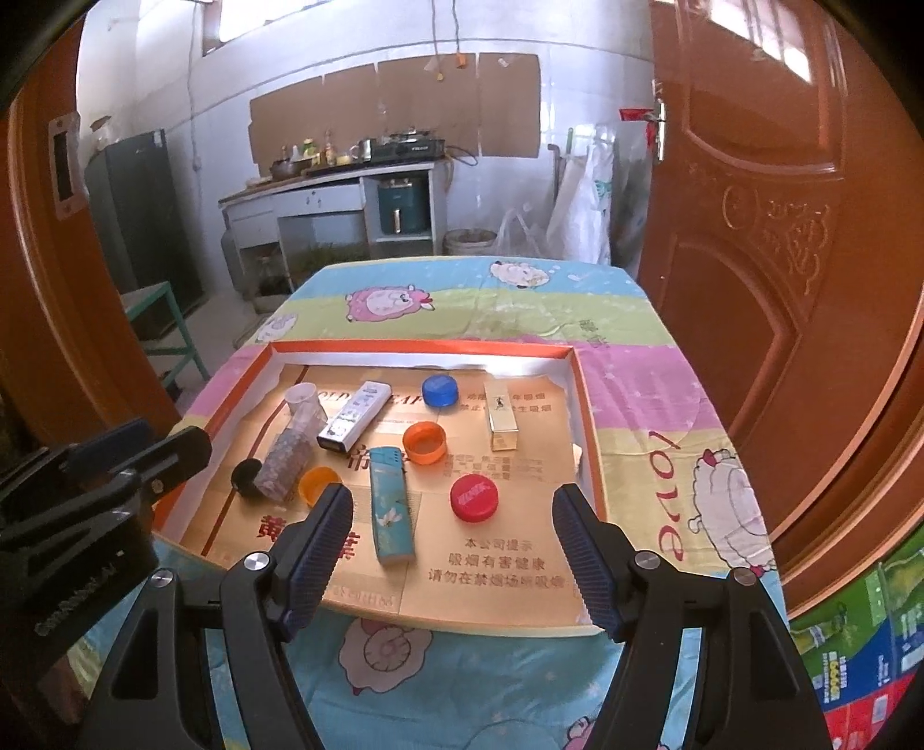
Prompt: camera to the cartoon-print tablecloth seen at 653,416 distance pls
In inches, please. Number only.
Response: 10.8

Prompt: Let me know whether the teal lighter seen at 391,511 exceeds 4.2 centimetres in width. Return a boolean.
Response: False

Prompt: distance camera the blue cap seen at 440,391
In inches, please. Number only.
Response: 11.2

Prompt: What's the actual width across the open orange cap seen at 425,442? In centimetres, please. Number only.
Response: 3.1

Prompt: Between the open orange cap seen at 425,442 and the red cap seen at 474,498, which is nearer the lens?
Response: red cap

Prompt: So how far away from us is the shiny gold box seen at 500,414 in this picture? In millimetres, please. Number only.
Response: 250

